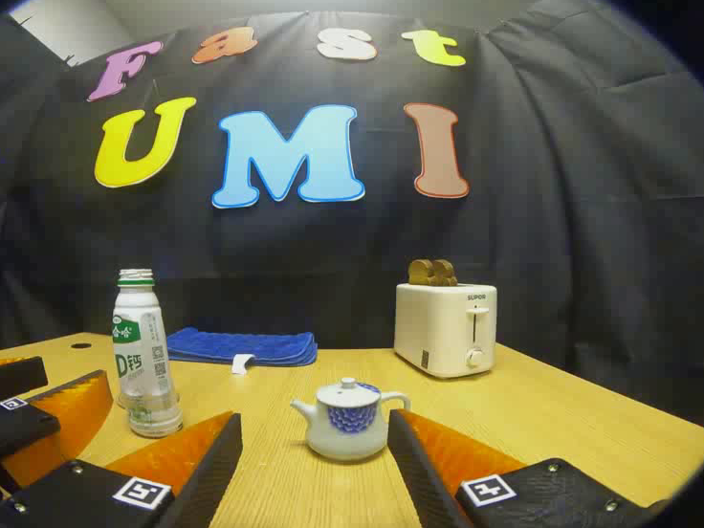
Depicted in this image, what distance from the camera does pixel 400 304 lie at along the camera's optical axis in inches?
24.14

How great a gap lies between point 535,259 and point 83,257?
1.216 meters

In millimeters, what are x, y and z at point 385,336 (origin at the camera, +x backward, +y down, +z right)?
(-699, 192, 81)

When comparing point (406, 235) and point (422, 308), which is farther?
point (406, 235)

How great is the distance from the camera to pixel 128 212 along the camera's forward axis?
649 mm

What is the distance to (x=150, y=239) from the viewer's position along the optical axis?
2.160 feet

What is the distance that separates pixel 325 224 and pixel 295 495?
610 millimetres

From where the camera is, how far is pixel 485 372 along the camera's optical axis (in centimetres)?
45.9

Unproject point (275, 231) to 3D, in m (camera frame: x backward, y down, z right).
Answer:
(-0.685, -0.086, -0.176)

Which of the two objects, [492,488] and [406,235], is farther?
[406,235]

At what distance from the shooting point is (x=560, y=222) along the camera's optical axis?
2.001 feet

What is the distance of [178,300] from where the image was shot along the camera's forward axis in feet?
2.189

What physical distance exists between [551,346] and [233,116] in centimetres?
104.9

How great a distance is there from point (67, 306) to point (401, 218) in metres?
1.012

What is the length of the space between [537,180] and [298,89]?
2.299 ft

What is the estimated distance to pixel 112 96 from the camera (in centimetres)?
68.1

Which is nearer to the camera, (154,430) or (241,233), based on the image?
(154,430)

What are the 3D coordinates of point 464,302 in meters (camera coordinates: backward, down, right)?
(-0.444, 0.064, 0.175)

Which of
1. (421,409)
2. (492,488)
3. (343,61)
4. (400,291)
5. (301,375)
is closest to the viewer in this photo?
(492,488)

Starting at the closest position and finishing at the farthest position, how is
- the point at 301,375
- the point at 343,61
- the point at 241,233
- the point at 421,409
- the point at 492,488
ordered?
the point at 492,488 → the point at 421,409 → the point at 301,375 → the point at 241,233 → the point at 343,61

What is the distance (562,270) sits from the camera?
1.949ft

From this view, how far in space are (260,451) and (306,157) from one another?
27.08 inches

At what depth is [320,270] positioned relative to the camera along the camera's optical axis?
2.273 ft
